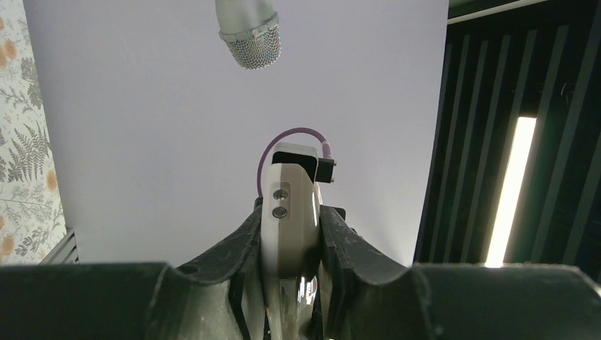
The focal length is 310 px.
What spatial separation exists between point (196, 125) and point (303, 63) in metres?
0.291

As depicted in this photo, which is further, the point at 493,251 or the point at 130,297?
the point at 493,251

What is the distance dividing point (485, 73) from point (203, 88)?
1997 millimetres

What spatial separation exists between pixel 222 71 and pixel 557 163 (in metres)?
1.831

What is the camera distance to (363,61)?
30.23 inches

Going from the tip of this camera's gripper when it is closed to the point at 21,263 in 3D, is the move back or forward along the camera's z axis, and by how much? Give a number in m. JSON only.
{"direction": "forward", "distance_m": 0.329}

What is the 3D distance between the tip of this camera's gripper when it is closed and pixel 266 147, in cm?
61.7

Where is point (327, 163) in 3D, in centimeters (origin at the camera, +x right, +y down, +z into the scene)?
(2.4, -0.9, 28.2)

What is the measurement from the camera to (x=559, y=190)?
161.9cm

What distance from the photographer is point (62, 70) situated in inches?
23.30

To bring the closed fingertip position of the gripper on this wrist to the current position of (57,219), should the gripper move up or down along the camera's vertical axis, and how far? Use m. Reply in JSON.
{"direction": "down", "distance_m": 0.073}

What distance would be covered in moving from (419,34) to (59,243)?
0.964 metres

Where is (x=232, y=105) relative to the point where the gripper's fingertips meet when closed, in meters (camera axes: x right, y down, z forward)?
(-0.160, -0.175, 0.557)

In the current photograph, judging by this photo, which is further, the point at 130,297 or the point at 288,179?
the point at 288,179

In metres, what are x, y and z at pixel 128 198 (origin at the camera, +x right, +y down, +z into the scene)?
(-0.395, 0.058, 0.691)

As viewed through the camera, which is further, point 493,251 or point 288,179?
point 493,251

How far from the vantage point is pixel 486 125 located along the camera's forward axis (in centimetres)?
200.9

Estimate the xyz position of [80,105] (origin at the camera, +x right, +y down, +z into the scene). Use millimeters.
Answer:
(-453, -138, 616)

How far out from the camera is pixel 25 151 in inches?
20.01

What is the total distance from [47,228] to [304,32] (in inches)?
26.11

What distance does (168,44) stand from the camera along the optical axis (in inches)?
25.06

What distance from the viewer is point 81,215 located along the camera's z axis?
2.198ft

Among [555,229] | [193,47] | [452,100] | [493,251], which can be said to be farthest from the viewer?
[452,100]

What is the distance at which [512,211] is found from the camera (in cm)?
186.0

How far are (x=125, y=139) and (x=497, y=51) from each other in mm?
2166

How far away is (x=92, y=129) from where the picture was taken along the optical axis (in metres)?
0.633

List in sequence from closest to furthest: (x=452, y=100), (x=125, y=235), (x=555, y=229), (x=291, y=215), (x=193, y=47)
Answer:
(x=291, y=215), (x=193, y=47), (x=125, y=235), (x=555, y=229), (x=452, y=100)
